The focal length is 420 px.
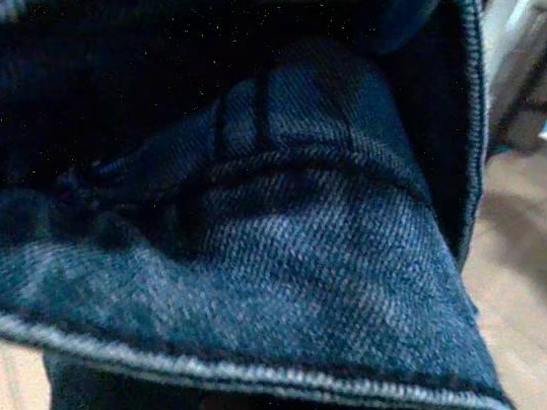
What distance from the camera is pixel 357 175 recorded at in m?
0.062

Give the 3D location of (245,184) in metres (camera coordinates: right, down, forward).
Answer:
(-0.005, -0.003, 0.065)

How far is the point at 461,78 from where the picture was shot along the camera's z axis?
0.228 feet

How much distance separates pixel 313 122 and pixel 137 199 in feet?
0.112

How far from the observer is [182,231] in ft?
0.217

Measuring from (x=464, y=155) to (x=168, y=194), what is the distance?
0.178ft

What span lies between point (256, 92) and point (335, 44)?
0.055 ft

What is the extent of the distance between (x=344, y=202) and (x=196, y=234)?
2.3cm

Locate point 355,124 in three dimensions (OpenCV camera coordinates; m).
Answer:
(0.013, -0.013, 0.066)

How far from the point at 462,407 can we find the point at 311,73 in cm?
5.5

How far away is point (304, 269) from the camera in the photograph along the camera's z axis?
0.058m

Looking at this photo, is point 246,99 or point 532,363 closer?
point 246,99

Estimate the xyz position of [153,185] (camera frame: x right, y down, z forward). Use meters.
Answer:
(-0.021, -0.003, 0.074)

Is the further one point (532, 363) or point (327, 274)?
point (532, 363)

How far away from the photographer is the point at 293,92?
0.068 metres

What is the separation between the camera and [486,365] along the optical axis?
0.059 metres

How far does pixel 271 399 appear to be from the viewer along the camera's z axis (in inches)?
2.35

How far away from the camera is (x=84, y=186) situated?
75mm

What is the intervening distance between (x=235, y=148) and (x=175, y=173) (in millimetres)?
13

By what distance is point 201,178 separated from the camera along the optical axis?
0.068 m

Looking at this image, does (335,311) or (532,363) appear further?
(532,363)
